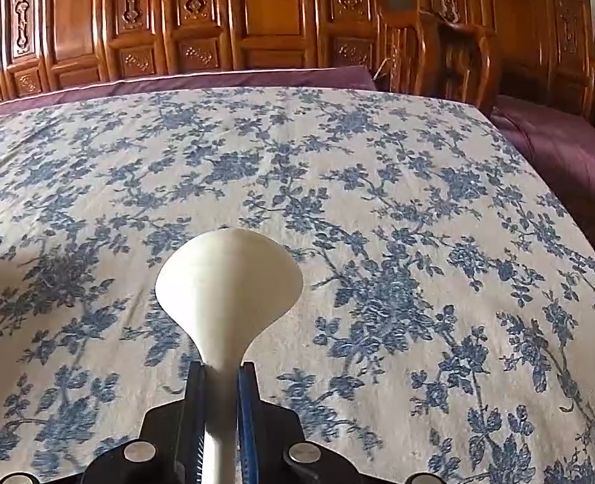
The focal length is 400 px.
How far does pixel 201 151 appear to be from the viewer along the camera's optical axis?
0.414 meters

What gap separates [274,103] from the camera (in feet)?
1.782

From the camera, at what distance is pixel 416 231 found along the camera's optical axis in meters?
0.306

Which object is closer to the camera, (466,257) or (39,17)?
(466,257)

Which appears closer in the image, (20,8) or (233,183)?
(233,183)

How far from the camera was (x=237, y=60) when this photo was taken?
1.168 m

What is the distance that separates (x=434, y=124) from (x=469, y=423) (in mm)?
423

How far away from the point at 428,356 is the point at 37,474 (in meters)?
0.221

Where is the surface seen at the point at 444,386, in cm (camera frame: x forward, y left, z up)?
(19.8, -8.4, -7.6)

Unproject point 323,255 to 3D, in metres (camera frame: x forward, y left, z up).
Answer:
(0.279, -0.018, -0.010)

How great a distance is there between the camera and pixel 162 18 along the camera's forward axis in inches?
43.45

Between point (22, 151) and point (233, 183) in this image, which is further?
point (22, 151)

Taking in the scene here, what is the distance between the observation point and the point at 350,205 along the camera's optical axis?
33.2 cm

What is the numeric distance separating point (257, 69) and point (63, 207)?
0.999 m

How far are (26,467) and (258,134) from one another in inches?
15.75

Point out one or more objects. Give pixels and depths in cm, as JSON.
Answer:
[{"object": "white plastic ladle", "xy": [228, 277], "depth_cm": 13.0}, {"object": "blue floral cloth", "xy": [352, 231], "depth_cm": 30.4}]

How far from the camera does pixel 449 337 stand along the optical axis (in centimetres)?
22.4

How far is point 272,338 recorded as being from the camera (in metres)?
0.221
